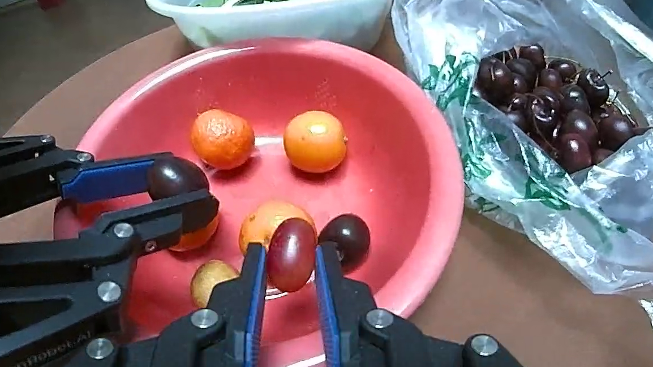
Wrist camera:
After turning the picture upside down, would the large shiny orange at (314, 137) end up nearer the bottom edge than the red oval fruit at (292, 246)? yes
Which of the red oval fruit at (292, 246) or the large shiny orange at (314, 137) sits with a smaller gap to the image's upper border? the large shiny orange
